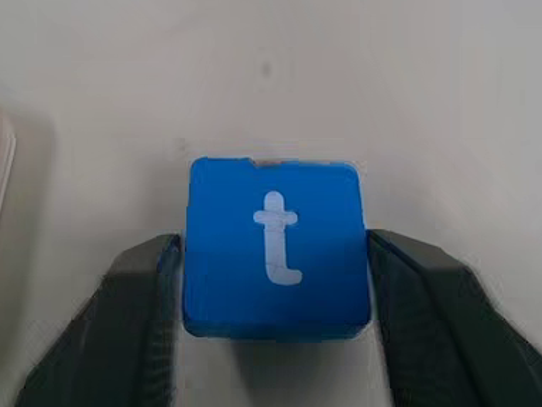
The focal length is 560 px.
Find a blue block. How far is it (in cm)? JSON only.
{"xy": [278, 246], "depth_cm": 9.9}
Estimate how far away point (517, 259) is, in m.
0.115
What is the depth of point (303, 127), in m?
0.129
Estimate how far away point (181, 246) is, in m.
0.106
